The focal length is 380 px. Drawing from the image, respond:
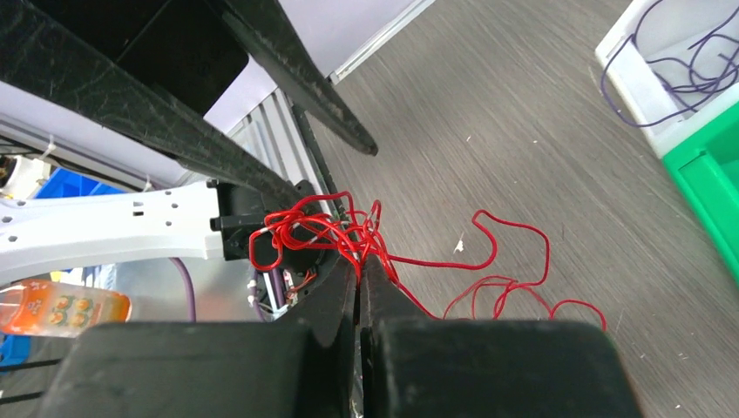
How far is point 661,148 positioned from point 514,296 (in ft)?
0.534

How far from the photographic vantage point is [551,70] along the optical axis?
0.388 meters

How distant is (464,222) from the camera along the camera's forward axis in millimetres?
385

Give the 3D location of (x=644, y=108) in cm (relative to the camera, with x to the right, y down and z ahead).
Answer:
(22.2, -8.4, 29.5)

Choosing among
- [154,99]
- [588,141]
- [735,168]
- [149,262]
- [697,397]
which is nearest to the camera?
[154,99]

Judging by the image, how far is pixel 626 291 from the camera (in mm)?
294

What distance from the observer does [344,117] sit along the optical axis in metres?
0.141

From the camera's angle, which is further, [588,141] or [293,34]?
[588,141]

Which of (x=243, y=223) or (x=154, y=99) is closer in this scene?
(x=154, y=99)

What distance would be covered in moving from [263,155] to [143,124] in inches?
19.28

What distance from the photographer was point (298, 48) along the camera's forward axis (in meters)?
0.129

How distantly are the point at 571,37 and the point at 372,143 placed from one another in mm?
356

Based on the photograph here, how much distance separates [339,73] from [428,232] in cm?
32.3

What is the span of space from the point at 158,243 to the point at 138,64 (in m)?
0.236

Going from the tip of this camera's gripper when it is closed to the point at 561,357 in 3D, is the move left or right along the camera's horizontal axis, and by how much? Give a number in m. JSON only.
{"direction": "right", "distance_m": 0.020}

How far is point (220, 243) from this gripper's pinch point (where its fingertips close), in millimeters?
237

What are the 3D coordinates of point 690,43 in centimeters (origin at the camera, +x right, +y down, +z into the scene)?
(27.4, -14.4, 31.4)

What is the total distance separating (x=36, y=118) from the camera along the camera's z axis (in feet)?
1.729

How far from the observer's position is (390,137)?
18.62 inches

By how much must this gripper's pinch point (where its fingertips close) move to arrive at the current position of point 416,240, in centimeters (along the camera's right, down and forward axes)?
(5.8, 1.1, 25.8)

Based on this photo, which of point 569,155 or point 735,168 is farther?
point 569,155

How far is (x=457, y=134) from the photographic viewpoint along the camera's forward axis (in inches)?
16.66

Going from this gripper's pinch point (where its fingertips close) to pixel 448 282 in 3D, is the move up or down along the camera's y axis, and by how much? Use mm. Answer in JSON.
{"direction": "down", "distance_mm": 50}

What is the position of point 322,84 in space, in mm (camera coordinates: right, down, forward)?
(-15, -46, 135)

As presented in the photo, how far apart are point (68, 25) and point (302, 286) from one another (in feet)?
1.223

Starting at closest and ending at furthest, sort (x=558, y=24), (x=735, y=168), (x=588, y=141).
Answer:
(x=735, y=168)
(x=588, y=141)
(x=558, y=24)

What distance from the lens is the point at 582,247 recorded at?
32.0cm
